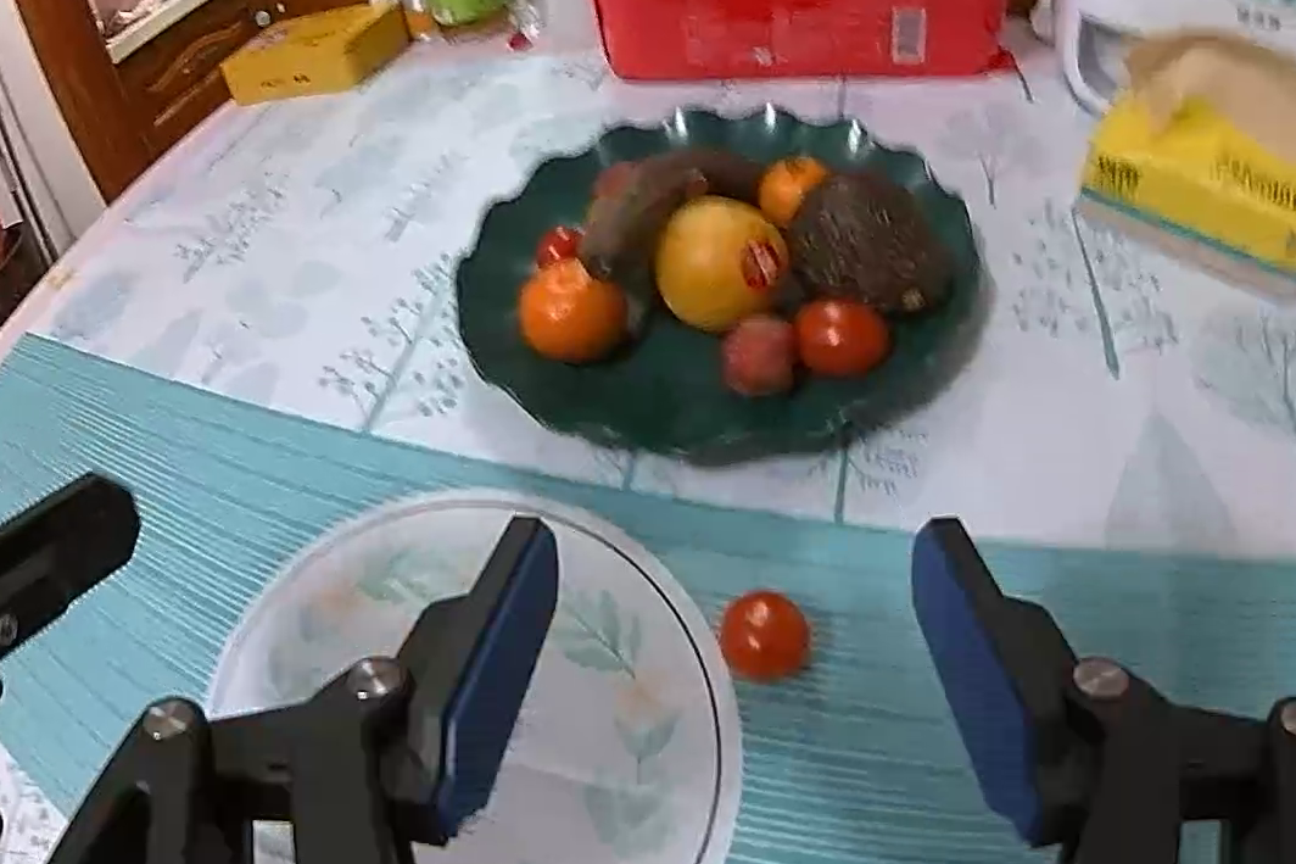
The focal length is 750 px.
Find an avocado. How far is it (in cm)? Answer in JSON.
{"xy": [862, 238], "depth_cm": 29.0}
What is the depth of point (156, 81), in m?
1.084
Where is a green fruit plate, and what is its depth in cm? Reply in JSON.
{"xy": [659, 397], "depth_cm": 29.7}
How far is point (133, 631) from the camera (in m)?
0.226
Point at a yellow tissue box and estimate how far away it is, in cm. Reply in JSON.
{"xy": [328, 50], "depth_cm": 55.9}
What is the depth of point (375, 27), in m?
0.588
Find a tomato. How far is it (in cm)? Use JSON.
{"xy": [767, 634], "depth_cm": 20.8}
